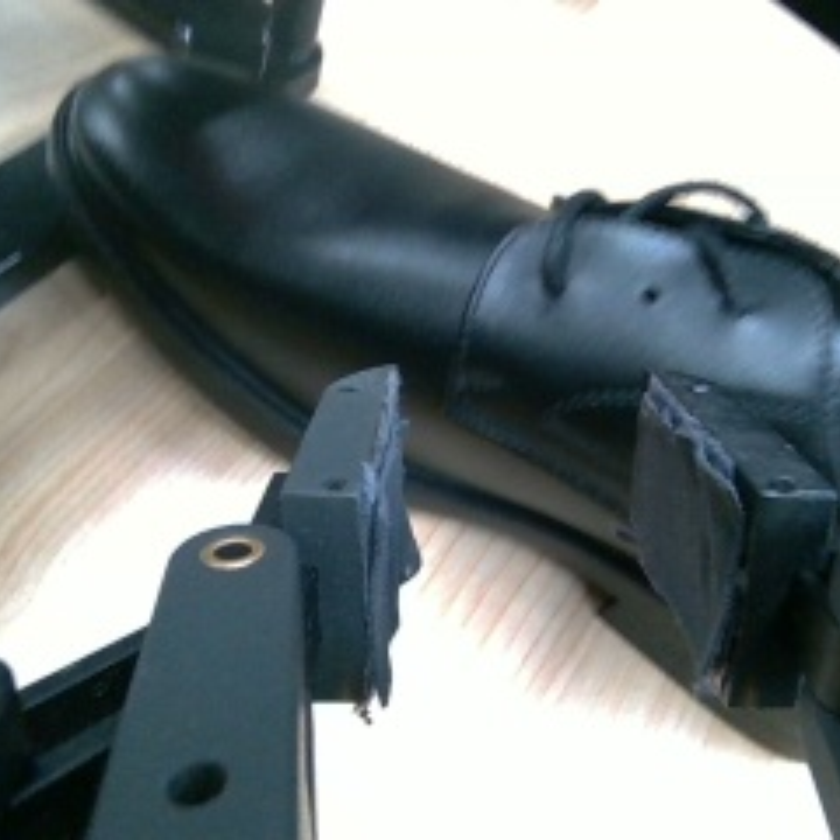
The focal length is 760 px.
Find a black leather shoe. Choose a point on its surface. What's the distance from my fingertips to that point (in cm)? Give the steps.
Where the fingertips would meet: pixel (512, 433), depth ≈ 11.2 cm
Black leather shoe: pixel (323, 257), depth ≈ 17.3 cm
Forward = object depth − fingertip depth = 17.3 − 11.2 = 6.1 cm
Right of the fingertips ≈ -3.7 cm
Down from the fingertips ≈ -3.9 cm
Total distance = √(forward² + right² + down²) = √(6.1² + (-3.7)² + (-3.9)²) = 8.1 cm
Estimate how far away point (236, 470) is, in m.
0.20
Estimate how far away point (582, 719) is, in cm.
20.0
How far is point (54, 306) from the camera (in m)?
0.21
